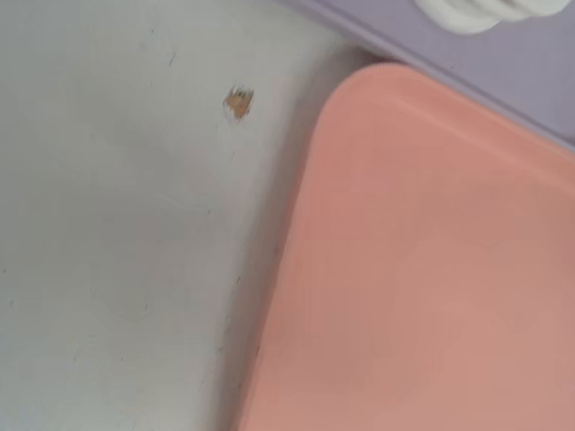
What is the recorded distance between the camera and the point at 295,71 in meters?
0.192

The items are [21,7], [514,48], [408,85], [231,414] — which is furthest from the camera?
[514,48]

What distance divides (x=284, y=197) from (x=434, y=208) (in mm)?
72

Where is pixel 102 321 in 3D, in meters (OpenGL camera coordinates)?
(-0.060, -0.032, -0.154)

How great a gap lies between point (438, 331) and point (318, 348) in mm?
60

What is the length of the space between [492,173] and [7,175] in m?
0.201

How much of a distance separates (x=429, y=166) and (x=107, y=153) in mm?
134

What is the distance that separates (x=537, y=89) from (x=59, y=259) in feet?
0.736

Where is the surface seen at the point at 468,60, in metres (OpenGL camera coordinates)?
(0.078, 0.064, -0.228)

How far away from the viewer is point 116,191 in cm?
15.7

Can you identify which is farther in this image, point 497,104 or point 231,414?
point 497,104

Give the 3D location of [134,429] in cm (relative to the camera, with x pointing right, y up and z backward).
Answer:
(-5.0, -6.5, -15.7)

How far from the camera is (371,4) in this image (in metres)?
0.204

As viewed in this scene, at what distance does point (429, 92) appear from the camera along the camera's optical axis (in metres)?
0.207

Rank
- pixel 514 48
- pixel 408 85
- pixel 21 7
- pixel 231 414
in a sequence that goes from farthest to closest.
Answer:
pixel 514 48 > pixel 408 85 > pixel 231 414 > pixel 21 7

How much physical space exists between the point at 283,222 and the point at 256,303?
0.029 meters

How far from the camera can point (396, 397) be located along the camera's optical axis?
208 mm

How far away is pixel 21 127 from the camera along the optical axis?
14.8 cm

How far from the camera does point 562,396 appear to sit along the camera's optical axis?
0.252 m

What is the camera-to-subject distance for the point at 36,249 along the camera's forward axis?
14.7 centimetres

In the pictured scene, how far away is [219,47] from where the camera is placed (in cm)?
17.9

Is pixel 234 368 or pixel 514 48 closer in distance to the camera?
pixel 234 368

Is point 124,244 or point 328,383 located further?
point 328,383
